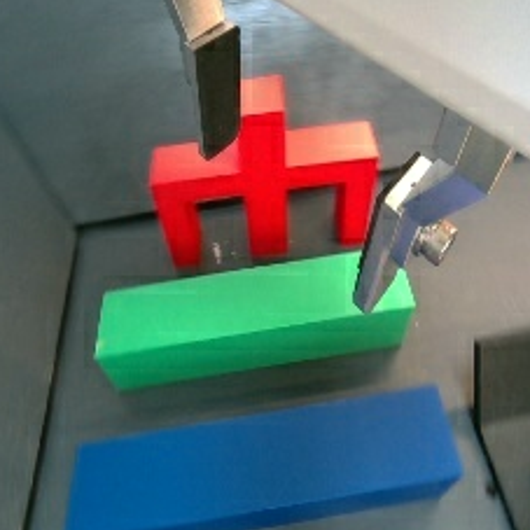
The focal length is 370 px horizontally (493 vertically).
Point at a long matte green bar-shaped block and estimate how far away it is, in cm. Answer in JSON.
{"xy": [204, 325], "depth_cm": 22.8}
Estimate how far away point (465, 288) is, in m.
0.271
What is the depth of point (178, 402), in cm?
24.5
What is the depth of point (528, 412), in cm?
21.8
